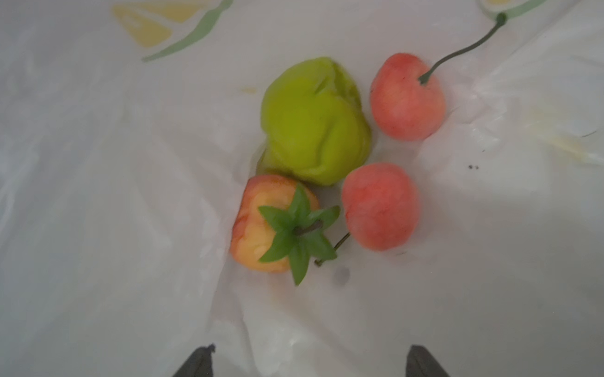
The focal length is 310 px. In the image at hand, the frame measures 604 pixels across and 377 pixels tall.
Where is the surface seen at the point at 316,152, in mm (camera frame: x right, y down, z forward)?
(7, -18, 163)

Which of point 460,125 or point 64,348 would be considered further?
point 64,348

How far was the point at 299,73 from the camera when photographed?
167 millimetres

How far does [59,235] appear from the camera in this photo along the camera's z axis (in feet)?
0.86

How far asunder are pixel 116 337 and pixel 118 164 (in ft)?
0.42

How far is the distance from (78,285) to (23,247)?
8.6 centimetres

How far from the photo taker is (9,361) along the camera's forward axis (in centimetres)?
25.7

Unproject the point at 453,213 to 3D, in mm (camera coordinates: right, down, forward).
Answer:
(84, 13, 180)

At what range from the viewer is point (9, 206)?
28.6 cm

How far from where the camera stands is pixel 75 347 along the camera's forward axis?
231mm

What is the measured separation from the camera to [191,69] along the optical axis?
0.819 feet

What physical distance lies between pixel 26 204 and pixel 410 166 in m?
0.35

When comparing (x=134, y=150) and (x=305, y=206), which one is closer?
(x=305, y=206)

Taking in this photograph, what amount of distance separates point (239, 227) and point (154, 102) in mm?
155

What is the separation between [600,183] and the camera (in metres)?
0.16

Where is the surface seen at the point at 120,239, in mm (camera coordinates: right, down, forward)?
(-143, 38, 237)

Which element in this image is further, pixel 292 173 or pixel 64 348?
pixel 64 348

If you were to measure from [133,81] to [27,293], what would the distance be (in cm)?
19.9

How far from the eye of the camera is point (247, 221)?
168mm

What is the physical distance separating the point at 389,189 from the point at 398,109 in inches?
1.70

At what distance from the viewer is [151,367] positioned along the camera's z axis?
0.20 metres
